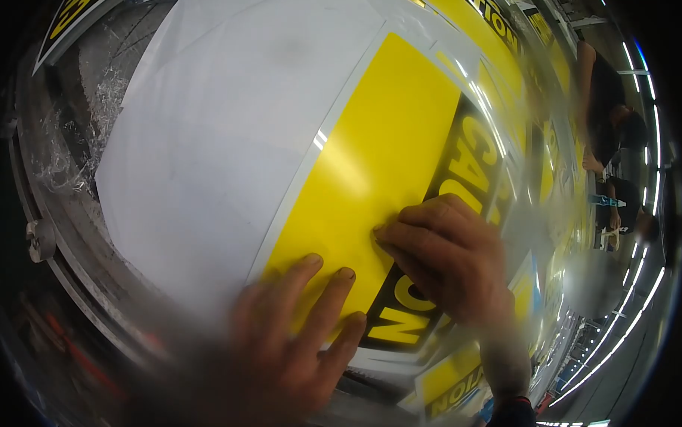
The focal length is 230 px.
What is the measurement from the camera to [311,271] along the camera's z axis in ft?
0.571

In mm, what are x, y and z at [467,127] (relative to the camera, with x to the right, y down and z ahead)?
(154, -104, 233)

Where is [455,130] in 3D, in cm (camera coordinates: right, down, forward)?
(13.2, -9.5, 22.7)

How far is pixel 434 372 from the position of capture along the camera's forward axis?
0.271 metres

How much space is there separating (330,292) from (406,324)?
13.1 cm

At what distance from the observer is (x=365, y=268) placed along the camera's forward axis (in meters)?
0.211

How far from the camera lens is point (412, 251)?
0.165 metres

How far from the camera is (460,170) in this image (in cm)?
23.5

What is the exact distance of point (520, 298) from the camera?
32.4 centimetres

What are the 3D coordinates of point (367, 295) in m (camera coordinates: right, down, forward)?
(0.027, 0.081, 0.215)

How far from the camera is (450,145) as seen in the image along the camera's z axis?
226 millimetres

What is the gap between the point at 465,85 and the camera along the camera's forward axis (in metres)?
0.227

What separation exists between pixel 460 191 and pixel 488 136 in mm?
99

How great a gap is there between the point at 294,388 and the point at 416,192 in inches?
7.86

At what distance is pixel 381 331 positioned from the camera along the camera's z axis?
0.228 m
